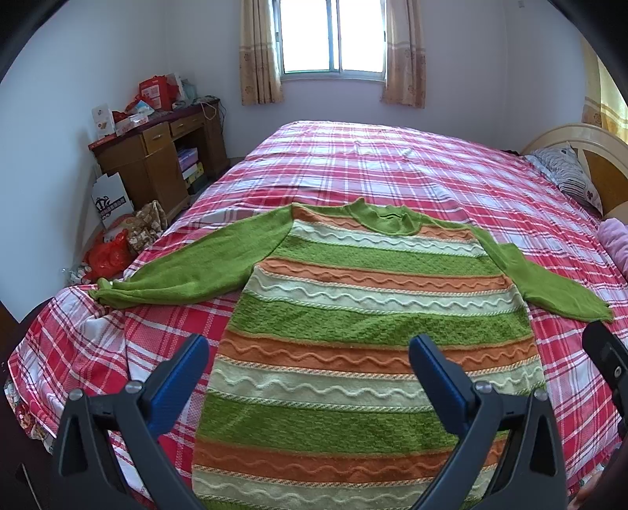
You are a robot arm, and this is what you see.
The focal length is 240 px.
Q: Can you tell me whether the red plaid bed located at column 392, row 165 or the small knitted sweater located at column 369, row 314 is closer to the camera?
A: the small knitted sweater
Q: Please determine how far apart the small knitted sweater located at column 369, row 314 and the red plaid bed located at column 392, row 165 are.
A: around 0.547 m
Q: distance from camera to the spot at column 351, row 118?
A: around 1.829 m
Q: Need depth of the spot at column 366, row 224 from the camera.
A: around 0.406 m
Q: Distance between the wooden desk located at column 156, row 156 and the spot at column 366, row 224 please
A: around 1.502 m
